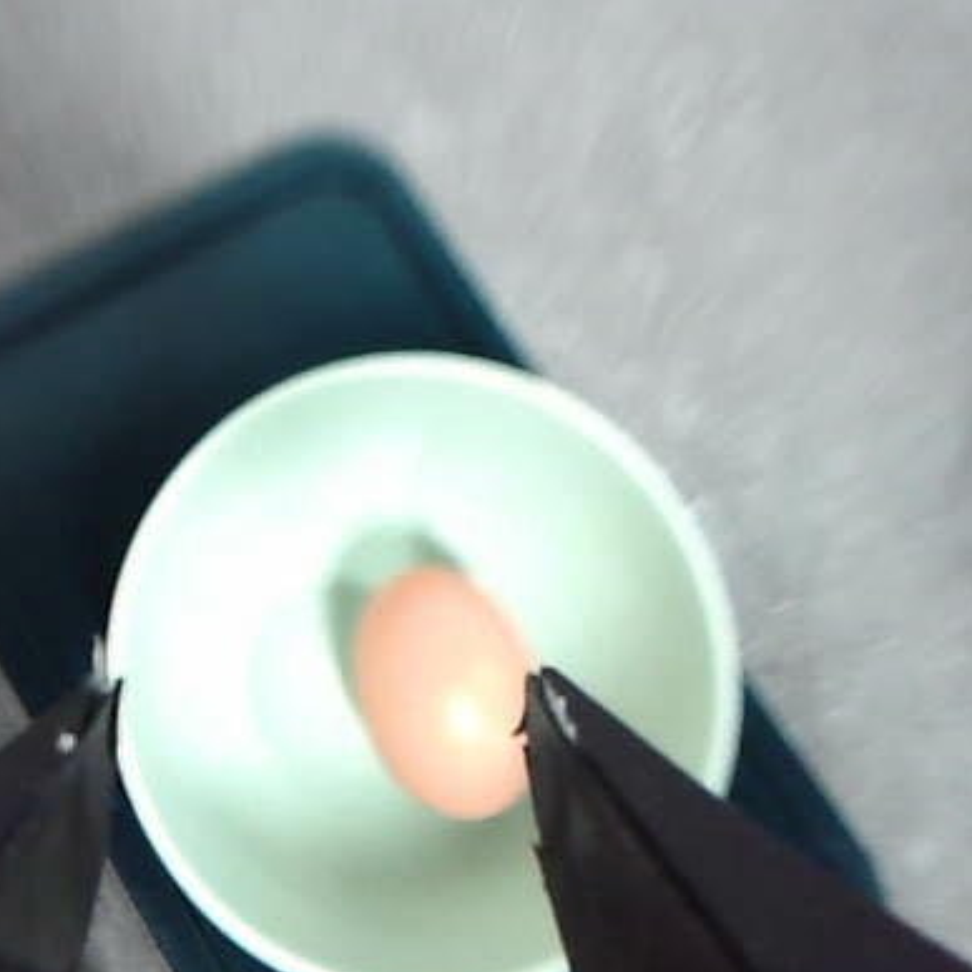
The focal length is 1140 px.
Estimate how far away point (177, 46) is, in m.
0.346
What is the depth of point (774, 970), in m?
0.074
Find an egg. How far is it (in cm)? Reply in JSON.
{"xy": [443, 661], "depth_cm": 29.0}
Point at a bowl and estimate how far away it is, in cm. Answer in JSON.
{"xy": [378, 465], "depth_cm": 29.4}
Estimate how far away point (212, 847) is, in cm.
24.4
